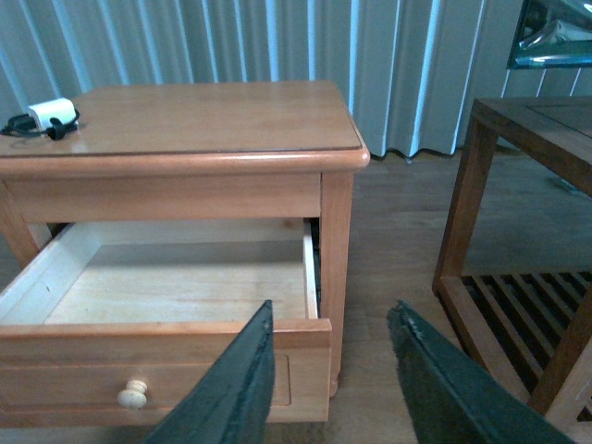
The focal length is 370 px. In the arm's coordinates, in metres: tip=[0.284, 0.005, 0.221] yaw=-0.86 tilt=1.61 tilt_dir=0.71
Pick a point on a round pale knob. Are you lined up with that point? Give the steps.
Round pale knob: pixel (133, 397)
Spot straight below the gripper: below the picture
Error right in the picture: about -0.165 m
Error up in the picture: about 0.141 m
Picture right, in the arm's axes = (cos(yaw), sin(yaw)) = (cos(-0.86), sin(-0.86)) = (0.652, -0.758)
Picture up, in the arm's axes = (-sin(yaw), cos(yaw)) = (0.758, 0.652)
Move = error right * picture right + error up * picture up = -0.165 * (0.652, -0.758) + 0.141 * (0.758, 0.652) = (-0.001, 0.217) m
New position = tip + move = (0.284, 0.005) + (-0.001, 0.217) = (0.283, 0.222) m
Distance to move = sqrt((-0.001)^2 + 0.217^2) = 0.217 m
Lined up (within 0.02 m)? 0.217 >= 0.02, so no
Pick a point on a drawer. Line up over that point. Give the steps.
Drawer: pixel (166, 331)
Spot straight below the gripper: below the picture
Error right in the picture: about -0.127 m
Error up in the picture: about 0.156 m
Picture right, in the arm's axes = (cos(yaw), sin(yaw)) = (cos(-0.86), sin(-0.86)) = (0.652, -0.758)
Picture up, in the arm's axes = (-sin(yaw), cos(yaw)) = (0.758, 0.652)
Move = error right * picture right + error up * picture up = -0.127 * (0.652, -0.758) + 0.156 * (0.758, 0.652) = (0.035, 0.198) m
New position = tip + move = (0.284, 0.005) + (0.035, 0.198) = (0.319, 0.203) m
Distance to move = sqrt(0.035^2 + 0.198^2) = 0.201 m
Lined up already (within 0.02 m)? 0.201 >= 0.02, so no
